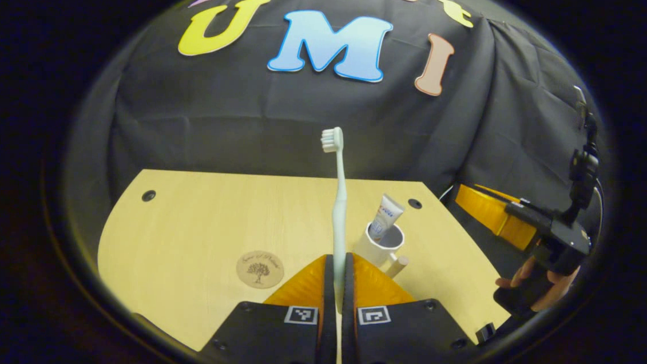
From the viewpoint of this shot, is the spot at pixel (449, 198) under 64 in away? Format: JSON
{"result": true}

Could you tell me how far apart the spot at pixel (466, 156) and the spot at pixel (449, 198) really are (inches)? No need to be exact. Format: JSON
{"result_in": 11}

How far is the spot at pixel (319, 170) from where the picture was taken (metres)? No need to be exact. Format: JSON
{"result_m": 0.72}

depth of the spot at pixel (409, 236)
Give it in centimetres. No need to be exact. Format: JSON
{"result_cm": 50}

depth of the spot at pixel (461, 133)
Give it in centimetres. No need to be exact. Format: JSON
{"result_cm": 68}

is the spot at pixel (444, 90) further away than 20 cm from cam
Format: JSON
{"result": true}

